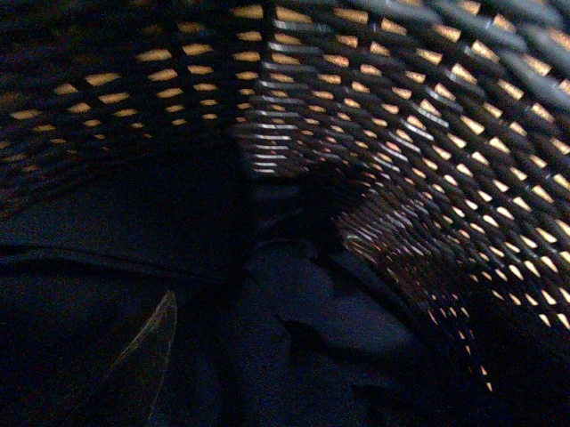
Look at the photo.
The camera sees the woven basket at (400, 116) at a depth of 13.1 cm.
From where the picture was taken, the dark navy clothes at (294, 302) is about 18.7 cm away.
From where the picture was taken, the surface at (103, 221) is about 14.0 cm away.
